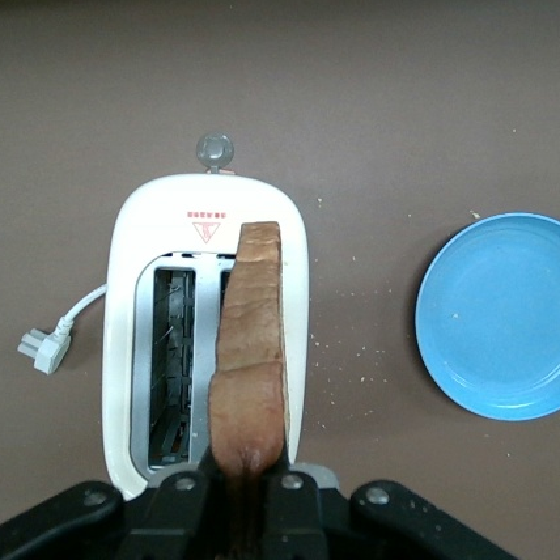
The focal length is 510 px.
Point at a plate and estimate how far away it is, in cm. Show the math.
Pixel: (517, 314)
Edges: (515, 213), (515, 419)
Apparent size = 419 - 213 = 206 px
Physical size ≈ 19.7 cm
Depth = focal length · physical size / apparent size = 510 · 19.7 / 206 = 48.8 cm
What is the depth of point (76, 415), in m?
0.467
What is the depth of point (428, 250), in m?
0.494
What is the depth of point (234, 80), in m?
0.474
